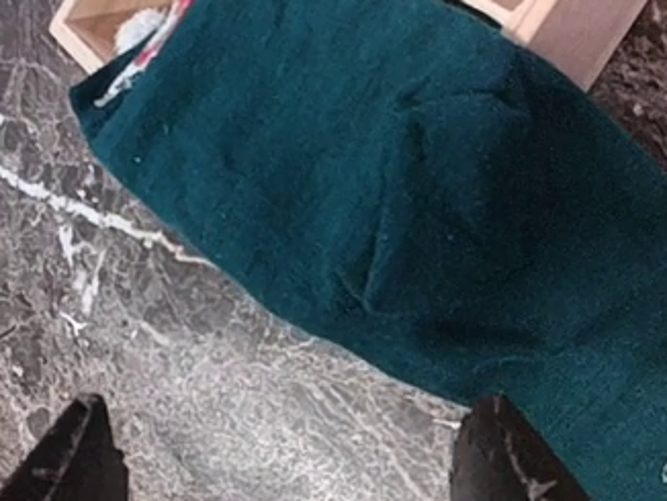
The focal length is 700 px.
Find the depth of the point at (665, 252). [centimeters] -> approximately 15.9 cm
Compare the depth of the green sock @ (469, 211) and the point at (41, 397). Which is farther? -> the point at (41, 397)
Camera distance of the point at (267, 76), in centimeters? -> approximately 17.8 cm
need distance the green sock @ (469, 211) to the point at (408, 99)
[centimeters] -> approximately 2.8 cm
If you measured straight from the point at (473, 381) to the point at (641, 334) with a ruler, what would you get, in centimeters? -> approximately 4.4 cm
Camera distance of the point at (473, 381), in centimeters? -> approximately 16.8 cm
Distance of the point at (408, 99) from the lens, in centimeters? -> approximately 14.9 cm
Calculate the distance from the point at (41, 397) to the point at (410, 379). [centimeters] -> approximately 19.3 cm
